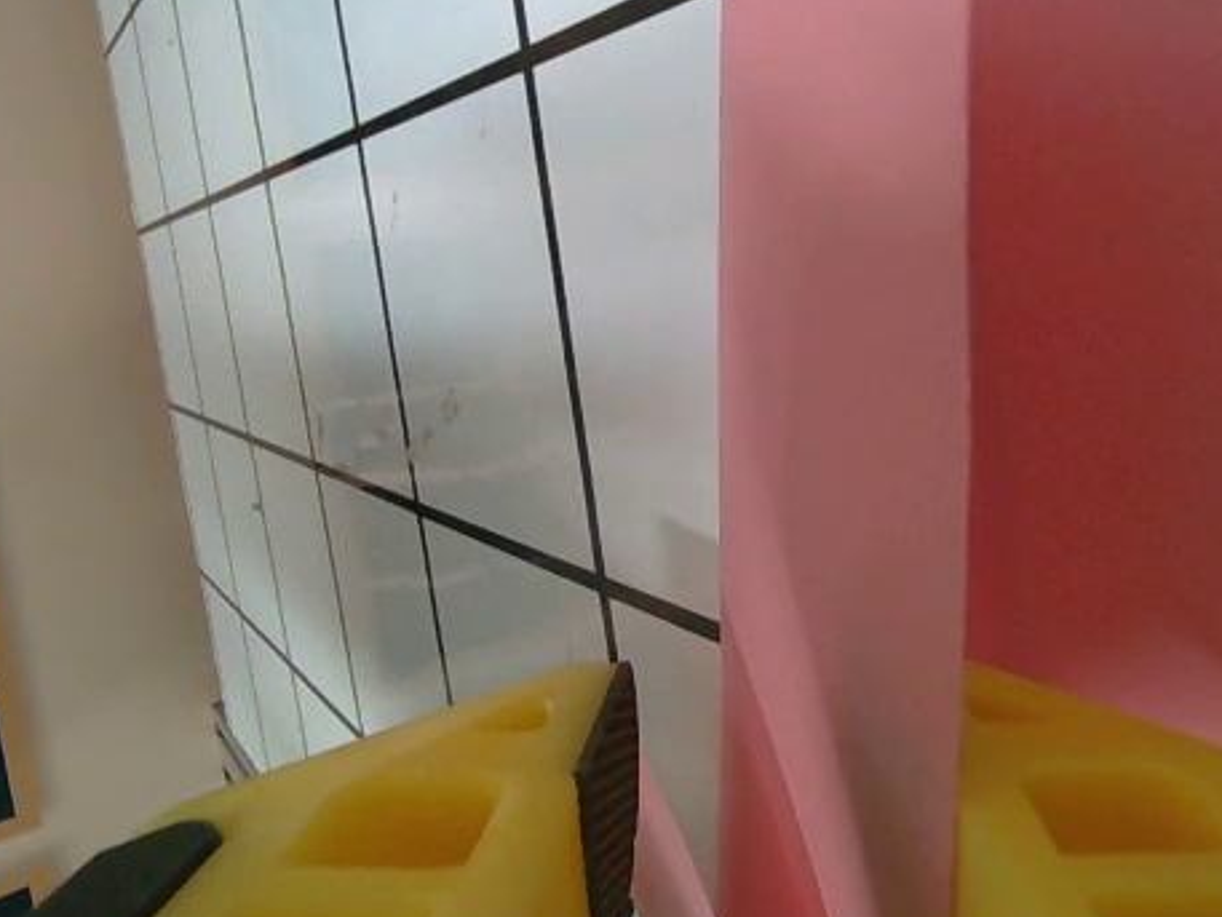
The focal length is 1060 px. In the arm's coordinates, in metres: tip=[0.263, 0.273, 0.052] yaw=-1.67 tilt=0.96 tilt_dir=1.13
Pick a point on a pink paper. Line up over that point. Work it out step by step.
Pink paper: at (875, 629)
Where the gripper would land: (1048, 587)
Gap right in the image ~ 0.012 m (measured parallel to the ground, though from here the point appears left of the landing spot)
Gap up in the image ~ 0.011 m (measured parallel to the ground, though from here the point appears below the landing spot)
Image right, in the arm's axes = (cos(yaw), sin(yaw)) = (cos(-1.67), sin(-1.67)) = (-0.099, -0.995)
Image up, in the arm's axes = (-sin(yaw), cos(yaw)) = (0.995, -0.099)
Move = gap right * image right + gap up * image up = 0.012 * (-0.099, -0.995) + 0.011 * (0.995, -0.099) = (0.010, -0.013) m
Target = tip + move = (0.263, 0.273) + (0.010, -0.013) = (0.273, 0.260) m
Distance to move = sqrt(0.010**2 + (-0.013)**2) = 0.016 m
Already lined up (within 0.02 m)? 0.016 < 0.02, so yes
